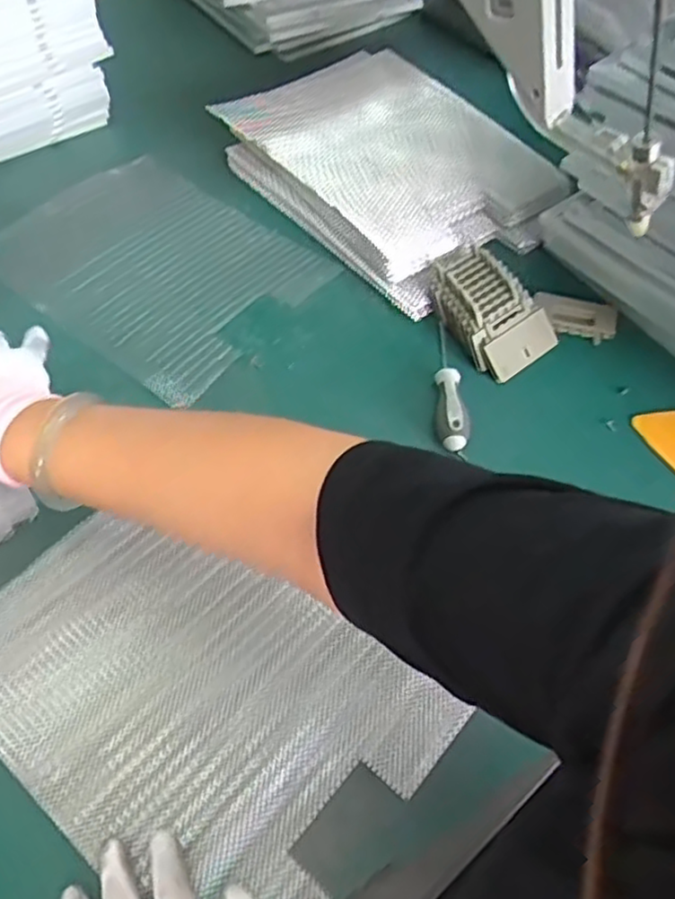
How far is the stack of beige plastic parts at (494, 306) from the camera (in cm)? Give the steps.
Opposite edges: (447, 255), (529, 366)
Physical span ≈ 14.0 cm
Span in pixels = √((529 - 447)² + (366 - 255)²) = 138 px
Focal length ≈ 710 px
Depth = focal length × physical span / span in pixels = 710 × 14.0 / 138 = 72.0 cm
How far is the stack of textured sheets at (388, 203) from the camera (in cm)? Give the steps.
Opposite edges: (206, 106), (427, 290)
Physical span ≈ 33.4 cm
Span in pixels = √((427 - 206)² + (290 - 106)²) = 288 px
Depth = focal length × physical span / span in pixels = 710 × 33.4 / 288 = 82.3 cm
